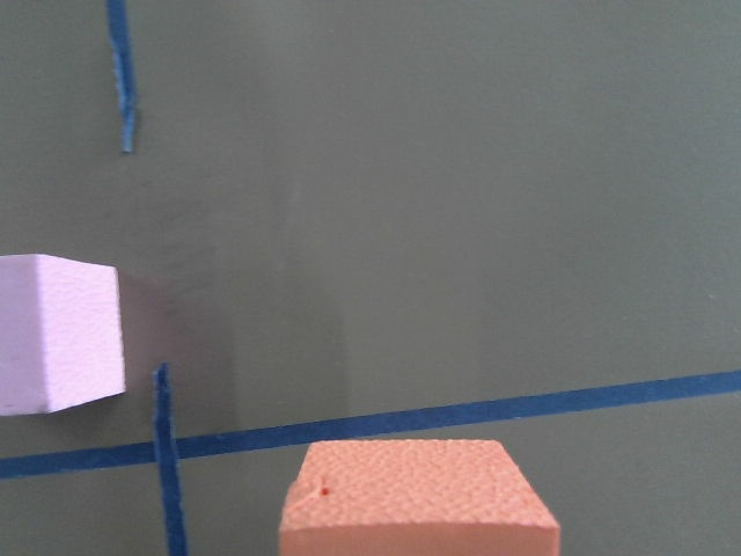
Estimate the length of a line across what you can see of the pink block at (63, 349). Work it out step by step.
Real size ~ 5.9 cm
Endpoints: (63, 258), (63, 409)
Size in pixels = 409 - 258 = 151 px
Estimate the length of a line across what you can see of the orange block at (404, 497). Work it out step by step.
Real size ~ 5.4 cm
Endpoints: (286, 497), (538, 497)
Size in pixels = 538 - 286 = 252 px
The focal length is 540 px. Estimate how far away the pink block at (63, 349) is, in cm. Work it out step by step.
Depth = focal length * real size / size in pixels = 540 * 5.9 / 151 = 21.1 cm
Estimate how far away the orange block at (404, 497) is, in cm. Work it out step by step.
Depth = focal length * real size / size in pixels = 540 * 5.4 / 252 = 11.6 cm
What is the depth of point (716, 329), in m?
0.26
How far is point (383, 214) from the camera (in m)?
0.26
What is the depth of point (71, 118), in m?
0.27
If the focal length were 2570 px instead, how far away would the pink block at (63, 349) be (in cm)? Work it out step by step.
Depth = focal length * real size / size in pixels = 2570 * 5.9 / 151 = 100.4 cm
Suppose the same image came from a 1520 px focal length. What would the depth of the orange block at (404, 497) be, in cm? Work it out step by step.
Depth = focal length * real size / size in pixels = 1520 * 5.4 / 252 = 32.6 cm
